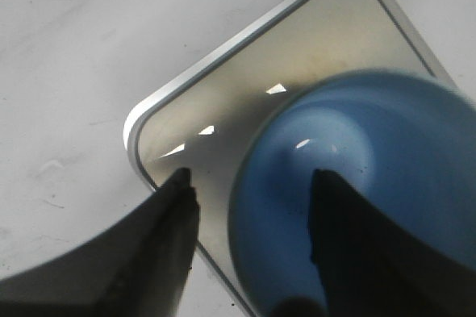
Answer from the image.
The alignment correction needed for the scale at (242, 85) in the gripper's frame is 0.2 in to the left and 0.8 in up.
Horizontally, the cup at (386, 173) is offset from the gripper to the right.
The fingertips would draw level with the cup at (386, 173) after a forward move of 1.5 in.
The fingertips would draw level with the scale at (242, 85) after a forward move of 2.6 in.
